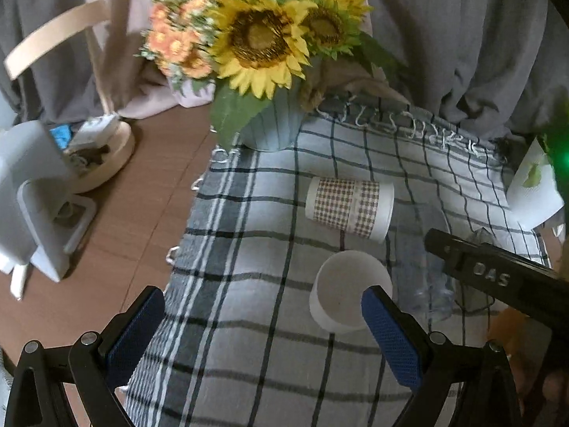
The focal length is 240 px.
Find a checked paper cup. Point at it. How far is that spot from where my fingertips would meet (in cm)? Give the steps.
Where the fingertips would meet: at (263, 282), depth ~ 13.1 cm
Checked paper cup: at (350, 206), depth ~ 24.0 cm
Ahead = object depth - fingertip depth = 24.0 - 13.1 = 10.9 cm
Right of the fingertips ~ 9.1 cm
Down from the fingertips ~ -4.8 cm
Distance = sqrt(ahead**2 + right**2 + down**2) = sqrt(10.9**2 + 9.1**2 + (-4.8)**2) = 15.0 cm
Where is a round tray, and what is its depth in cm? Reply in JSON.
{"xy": [111, 156], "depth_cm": 34.1}
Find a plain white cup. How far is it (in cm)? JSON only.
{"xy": [348, 290], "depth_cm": 18.2}
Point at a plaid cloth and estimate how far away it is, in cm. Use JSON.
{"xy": [250, 365], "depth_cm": 20.2}
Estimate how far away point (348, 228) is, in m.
0.25
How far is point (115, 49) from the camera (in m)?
0.34
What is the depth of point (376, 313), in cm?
9.1
